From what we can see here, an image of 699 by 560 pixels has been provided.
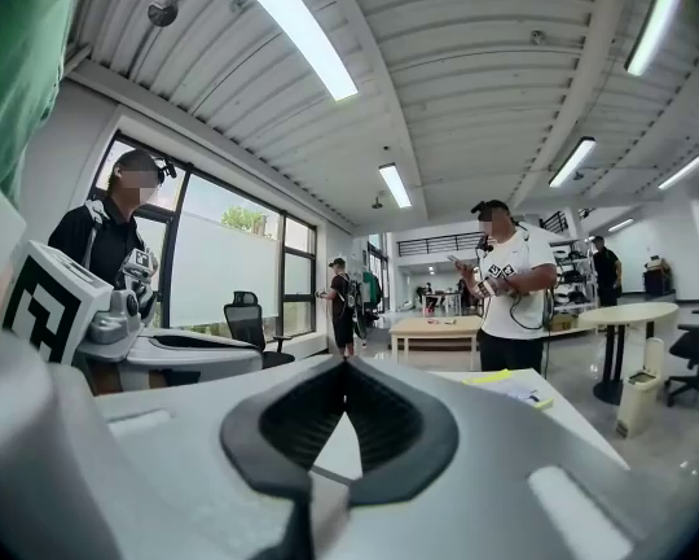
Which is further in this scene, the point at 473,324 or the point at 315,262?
the point at 315,262

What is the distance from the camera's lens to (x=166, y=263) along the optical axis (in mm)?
1479

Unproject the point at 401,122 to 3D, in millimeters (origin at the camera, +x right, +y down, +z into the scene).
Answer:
(505, -1477, 1471)

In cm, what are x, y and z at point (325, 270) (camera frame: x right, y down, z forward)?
(-45.8, -18.2, 369.9)

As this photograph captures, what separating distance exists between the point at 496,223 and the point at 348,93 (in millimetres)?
1320

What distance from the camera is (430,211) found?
391.6 cm

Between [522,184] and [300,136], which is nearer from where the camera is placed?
[300,136]

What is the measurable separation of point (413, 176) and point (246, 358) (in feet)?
9.442

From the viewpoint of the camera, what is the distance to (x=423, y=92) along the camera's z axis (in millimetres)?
1237

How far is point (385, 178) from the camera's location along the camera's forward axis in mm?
2125

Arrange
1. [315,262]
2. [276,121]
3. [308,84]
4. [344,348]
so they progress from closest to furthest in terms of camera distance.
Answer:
1. [308,84]
2. [276,121]
3. [344,348]
4. [315,262]

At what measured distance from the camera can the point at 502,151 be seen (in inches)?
73.06

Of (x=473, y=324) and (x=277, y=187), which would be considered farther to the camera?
(x=277, y=187)

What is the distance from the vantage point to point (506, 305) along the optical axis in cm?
87.4

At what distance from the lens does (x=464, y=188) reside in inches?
114.50

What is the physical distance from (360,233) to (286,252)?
2.136m

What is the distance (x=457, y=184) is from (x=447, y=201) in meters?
0.633

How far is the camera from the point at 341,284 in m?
2.855

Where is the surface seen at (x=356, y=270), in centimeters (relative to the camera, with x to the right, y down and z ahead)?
(14.7, -19.7, 398.7)

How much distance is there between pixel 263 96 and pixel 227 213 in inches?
59.07

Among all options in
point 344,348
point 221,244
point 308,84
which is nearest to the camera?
point 308,84

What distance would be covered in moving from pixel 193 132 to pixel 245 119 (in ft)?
1.807

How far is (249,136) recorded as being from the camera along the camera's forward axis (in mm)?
1700
